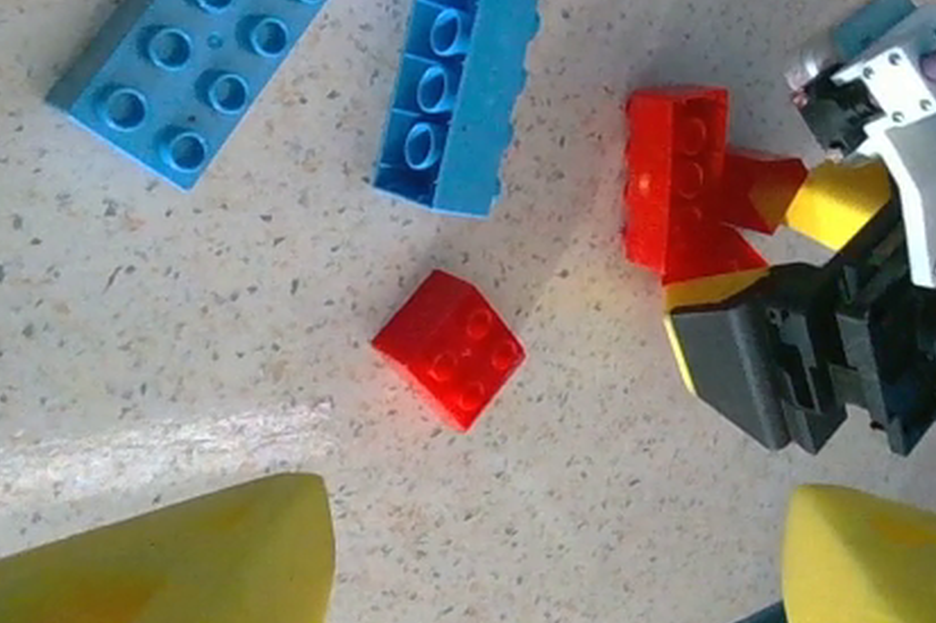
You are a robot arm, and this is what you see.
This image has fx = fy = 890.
Suppose the small red lego at [445, 340] is rotated so it points at the blue brick at [193, 44]. Does it then point left or right in the camera's view? Left
In a Ken Burns effect going from the small red lego at [445, 340] to the blue brick at [193, 44], does the view drift right or left? Left
